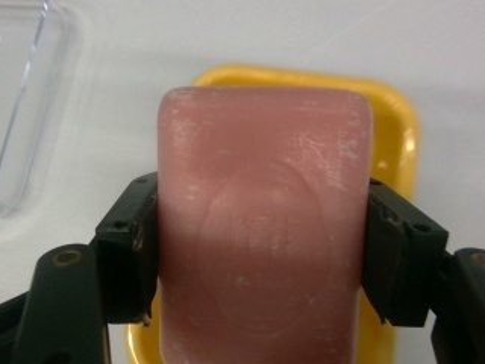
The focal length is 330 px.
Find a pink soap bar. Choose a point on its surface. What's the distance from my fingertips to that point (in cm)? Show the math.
Where the fingertips would meet: pixel (246, 201), depth ~ 11.2 cm
Pink soap bar: pixel (264, 147), depth ~ 7.6 cm
Ahead = object depth - fingertip depth = 7.6 - 11.2 = -3.6 cm
Right of the fingertips ~ 0.1 cm
Down from the fingertips ~ -1.4 cm
Total distance = sqrt(ahead**2 + right**2 + down**2) = sqrt((-3.6)**2 + 0.1**2 + (-1.4)**2) = 3.9 cm
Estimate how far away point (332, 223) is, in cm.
7.7
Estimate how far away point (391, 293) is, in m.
0.072
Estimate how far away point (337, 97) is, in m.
0.076
